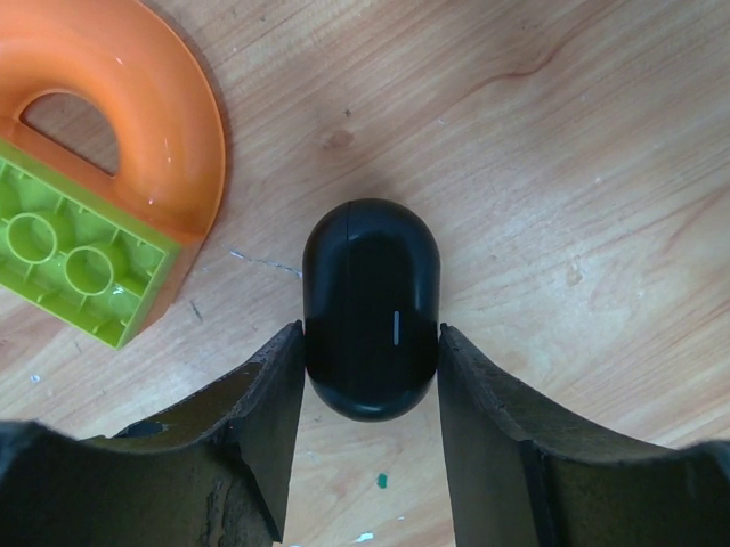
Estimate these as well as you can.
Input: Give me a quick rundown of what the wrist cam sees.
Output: A glossy black rounded case sits between two dark gripper fingers over a light wood-grain surface. At the upper left there's an orange curved plastic piece with a lime green toy-brick-like block against it. The surface has a few scuffs and small specks, including a green one near the bottom.
Input: Edge to edge, how wide is the closed black charging case at [371, 274], in m?
Output: 0.038 m
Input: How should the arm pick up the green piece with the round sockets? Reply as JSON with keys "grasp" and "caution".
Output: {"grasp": "close the fingers across two opposite outer side walls of the green block", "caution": "the orange curved part sits right against it and may move along with it"}
Input: Depth to the closed black charging case at [371, 274], please. Report lengths in m.
Output: 0.133 m
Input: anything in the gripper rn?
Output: Yes, a glossy black pill-shaped case between the fingertips.
